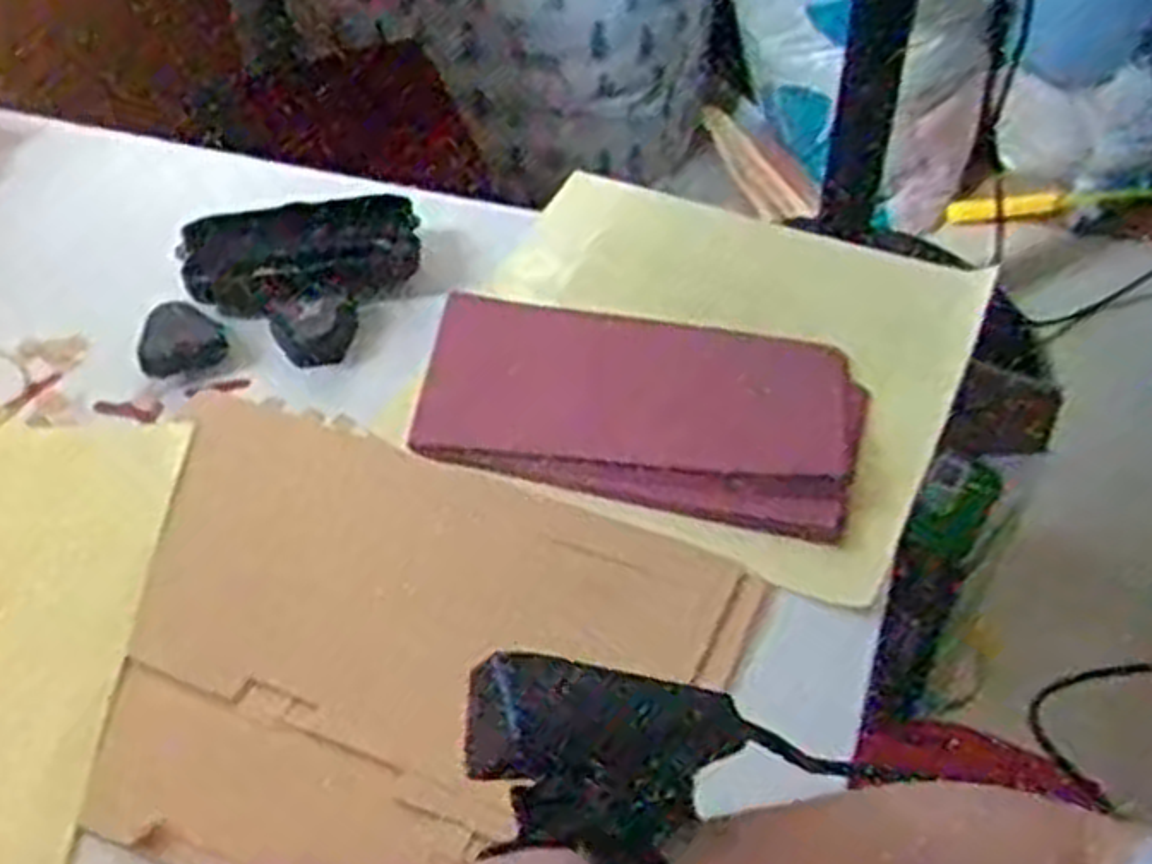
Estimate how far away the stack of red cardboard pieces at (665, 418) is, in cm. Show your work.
Opposite edges: (426, 369), (858, 455)
Actual size ≈ 18.7 cm
Size in the image = √((858 - 426)² + (455 - 369)²) = 440 px
Focal length ≈ 1280 px
Depth = focal length · actual size / size in the image = 1280 · 18.7 / 440 = 54.4 cm
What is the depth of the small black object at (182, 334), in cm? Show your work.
Opposite edges: (136, 345), (229, 346)
Actual size ≈ 4.2 cm
Size in the image = √((229 - 136)² + (346 - 345)²) = 93 px
Depth = focal length · actual size / size in the image = 1280 · 4.2 / 93 = 57.8 cm
